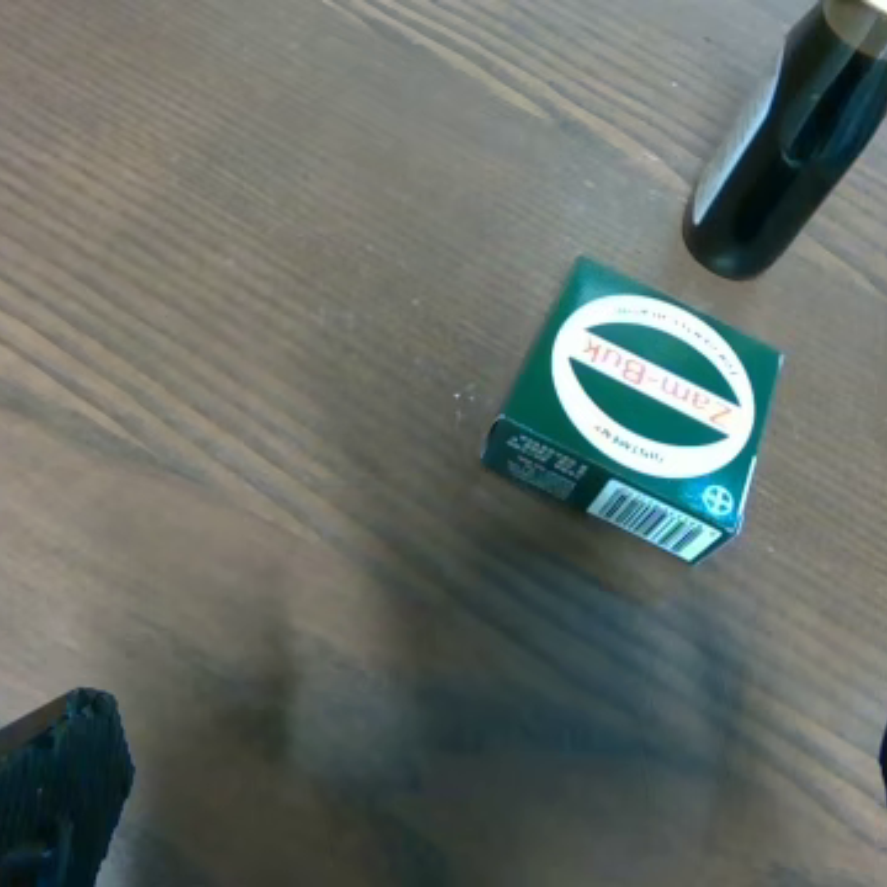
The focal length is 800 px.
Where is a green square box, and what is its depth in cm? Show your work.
Pixel: (631, 422)
Edge pixels: (528, 357), (751, 467)
Size in the image = sqrt((751 - 528)**2 + (467 - 357)**2) = 249 px
Actual size ~ 6.3 cm
Depth = focal length * actual size / size in the image = 800 * 6.3 / 249 = 20.2 cm
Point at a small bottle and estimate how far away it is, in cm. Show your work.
Pixel: (811, 119)
Edge pixels: (762, 91), (860, 152)
Size in the image = sqrt((860 - 762)**2 + (152 - 91)**2) = 115 px
Actual size ~ 3.3 cm
Depth = focal length * actual size / size in the image = 800 * 3.3 / 115 = 23.0 cm
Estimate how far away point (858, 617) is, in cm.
21.7
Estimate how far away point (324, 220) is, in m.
0.241
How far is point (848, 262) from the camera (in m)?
0.287
